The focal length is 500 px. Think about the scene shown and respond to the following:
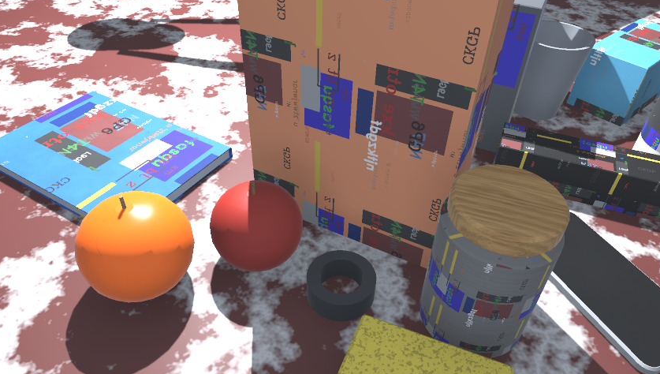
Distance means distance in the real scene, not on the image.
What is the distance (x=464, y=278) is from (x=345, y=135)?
129 mm

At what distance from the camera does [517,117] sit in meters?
0.57

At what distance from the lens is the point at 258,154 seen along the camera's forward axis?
40.8cm

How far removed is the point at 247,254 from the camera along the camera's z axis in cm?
34.9

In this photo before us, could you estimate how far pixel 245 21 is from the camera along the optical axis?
33.7 centimetres

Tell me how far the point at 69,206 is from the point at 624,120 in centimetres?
57.8

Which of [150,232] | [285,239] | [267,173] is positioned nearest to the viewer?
[150,232]

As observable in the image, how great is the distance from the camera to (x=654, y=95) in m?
0.59

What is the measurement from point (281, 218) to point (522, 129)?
0.26 m

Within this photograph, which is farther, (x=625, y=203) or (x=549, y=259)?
(x=625, y=203)

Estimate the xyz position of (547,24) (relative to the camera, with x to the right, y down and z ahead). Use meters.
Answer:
(0.244, -0.181, 0.555)

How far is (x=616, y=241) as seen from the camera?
0.42 m

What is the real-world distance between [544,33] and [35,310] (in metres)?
0.56

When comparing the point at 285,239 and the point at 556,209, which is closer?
the point at 556,209

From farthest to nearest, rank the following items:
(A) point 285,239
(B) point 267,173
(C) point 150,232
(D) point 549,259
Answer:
(B) point 267,173 > (A) point 285,239 > (C) point 150,232 > (D) point 549,259

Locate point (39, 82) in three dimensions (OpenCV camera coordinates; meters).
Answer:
(-0.353, -0.127, 0.601)

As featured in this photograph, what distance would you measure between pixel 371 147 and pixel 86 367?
0.779 feet

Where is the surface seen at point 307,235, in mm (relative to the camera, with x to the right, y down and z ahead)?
(-19, 41, 417)

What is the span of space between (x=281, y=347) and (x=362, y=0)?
22.8cm

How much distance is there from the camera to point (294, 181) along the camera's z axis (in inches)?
15.99

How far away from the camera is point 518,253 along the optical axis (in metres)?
0.27

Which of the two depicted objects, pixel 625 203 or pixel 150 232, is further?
pixel 625 203

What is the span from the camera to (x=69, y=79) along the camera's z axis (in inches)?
23.96
